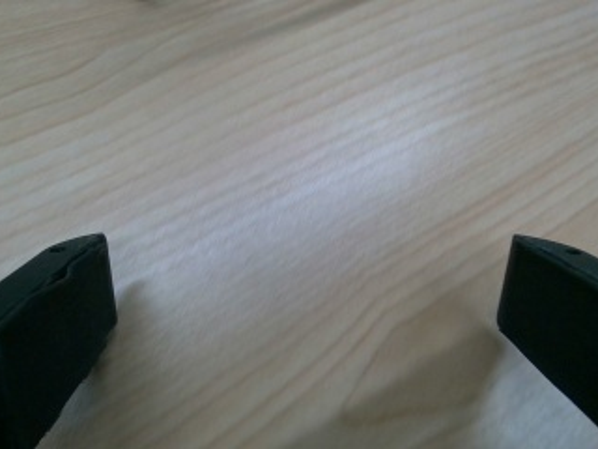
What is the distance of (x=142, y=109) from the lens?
0.121m

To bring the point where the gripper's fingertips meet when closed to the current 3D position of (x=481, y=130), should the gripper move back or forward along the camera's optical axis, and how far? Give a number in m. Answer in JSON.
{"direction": "forward", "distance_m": 0.018}

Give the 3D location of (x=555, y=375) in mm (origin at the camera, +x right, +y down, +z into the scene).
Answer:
(47, 28, 79)

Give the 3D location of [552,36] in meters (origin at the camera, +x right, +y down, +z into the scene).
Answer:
(0.091, -0.068, 0.154)

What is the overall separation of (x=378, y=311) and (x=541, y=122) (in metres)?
0.085

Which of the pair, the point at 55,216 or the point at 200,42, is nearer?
the point at 55,216

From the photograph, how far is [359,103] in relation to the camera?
0.131 metres

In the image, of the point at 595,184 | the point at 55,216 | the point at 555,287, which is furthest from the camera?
the point at 595,184

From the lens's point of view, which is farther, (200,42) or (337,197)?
(200,42)

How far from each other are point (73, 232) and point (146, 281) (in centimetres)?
2.4

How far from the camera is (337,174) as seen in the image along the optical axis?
0.119m

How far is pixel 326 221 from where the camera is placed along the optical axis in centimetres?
11.2

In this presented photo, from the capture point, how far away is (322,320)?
100 mm

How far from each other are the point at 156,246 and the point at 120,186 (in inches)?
0.84

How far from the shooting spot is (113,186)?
10.9 centimetres

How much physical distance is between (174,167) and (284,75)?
4.9 centimetres

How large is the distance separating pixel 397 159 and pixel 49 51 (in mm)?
118

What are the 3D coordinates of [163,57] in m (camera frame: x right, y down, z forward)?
(-0.045, -0.056, 0.131)

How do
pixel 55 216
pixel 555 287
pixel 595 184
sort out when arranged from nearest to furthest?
1. pixel 555 287
2. pixel 55 216
3. pixel 595 184

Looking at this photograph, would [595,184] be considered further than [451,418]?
Yes

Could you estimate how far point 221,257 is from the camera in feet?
0.341

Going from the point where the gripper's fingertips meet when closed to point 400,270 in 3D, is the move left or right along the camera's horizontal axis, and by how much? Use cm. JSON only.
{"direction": "right", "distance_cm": 2.6}

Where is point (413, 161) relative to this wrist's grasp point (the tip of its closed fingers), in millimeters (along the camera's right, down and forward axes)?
(34, -26, 10)

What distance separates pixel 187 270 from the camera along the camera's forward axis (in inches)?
3.99

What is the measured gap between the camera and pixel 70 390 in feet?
0.220

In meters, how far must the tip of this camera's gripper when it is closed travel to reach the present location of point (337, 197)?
0.018

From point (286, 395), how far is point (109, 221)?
63 mm
